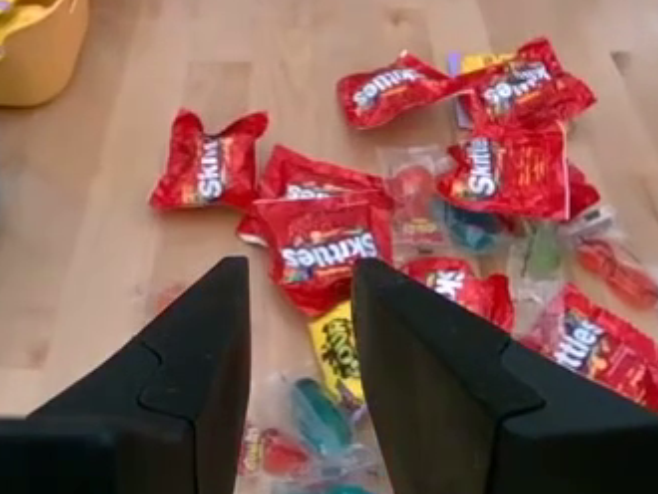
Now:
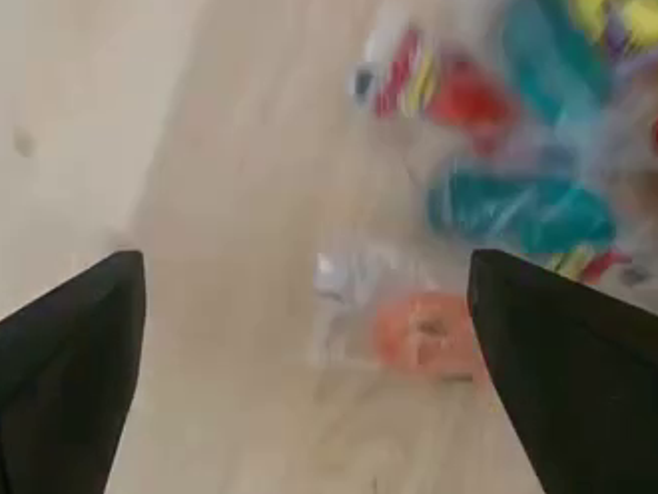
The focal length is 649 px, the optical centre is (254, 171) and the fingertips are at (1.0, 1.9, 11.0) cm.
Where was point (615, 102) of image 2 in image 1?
[354, 436]
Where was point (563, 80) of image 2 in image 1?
[325, 428]
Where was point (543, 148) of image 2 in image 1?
[323, 470]
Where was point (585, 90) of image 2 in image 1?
[334, 433]
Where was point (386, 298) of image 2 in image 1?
out of view
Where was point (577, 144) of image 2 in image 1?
[341, 464]
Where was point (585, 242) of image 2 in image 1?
out of view
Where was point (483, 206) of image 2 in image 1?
out of view
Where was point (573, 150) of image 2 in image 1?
[339, 468]
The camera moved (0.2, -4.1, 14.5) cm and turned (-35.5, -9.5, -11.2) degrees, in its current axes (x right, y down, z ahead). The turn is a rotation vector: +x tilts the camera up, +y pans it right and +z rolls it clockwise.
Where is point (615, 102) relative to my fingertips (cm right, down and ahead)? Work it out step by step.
Match in image 1: (354, 436)
Lens distortion: small
Without the rotation = (354, 436) rotated by (35.5, 9.5, 11.2) degrees = (448, 46)
Shift in x = 448 - 615 = -167 px
Pixels from centre = 448 - 254 = 194 px
Depth = (focal length * move right - pixels from centre * move ahead) / shift = (649 * 0.2 - 194 * 14.5) / (-167) = (129.8 - 2813) / (-167) = -2683.2 / (-167) = 16.1 cm
Right of the camera = (x - centre x) * depth / focal length = (615 - 254) * 16.1 / 649 = 9.0 cm
Down from the camera = (y - centre y) * depth / focal length = (102 - 171) * 16.1 / 649 = -1.7 cm
From the fingertips = (right, down, depth) - fingertips = (9.0, -1.7, 16.1) - (1.0, 1.9, 11.0) = (8.0, -3.6, 5.1) cm
Between the fingers? no
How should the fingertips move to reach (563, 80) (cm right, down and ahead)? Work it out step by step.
Match in image 1: (325, 428)
Lens distortion: small
Without the rotation = (325, 428) rotated by (35.5, 9.5, 11.2) degrees = (422, 33)
Shift in x = 422 - 563 = -141 px
Pixels from centre = 422 - 254 = 168 px
Depth = (focal length * move right - pixels from centre * move ahead) / shift = (649 * 0.2 - 168 * 14.5) / (-141) = (129.8 - 2436) / (-141) = -2306.2 / (-141) = 16.4 cm
Right of the camera = (x - centre x) * depth / focal length = (563 - 254) * 16.4 / 649 = 7.8 cm
Down from the camera = (y - centre y) * depth / focal length = (80 - 171) * 16.4 / 649 = -2.3 cm
From the fingertips = (right, down, depth) - fingertips = (7.8, -2.3, 16.4) - (1.0, 1.9, 11.0) = (6.8, -4.2, 5.4) cm
Between the fingers? no
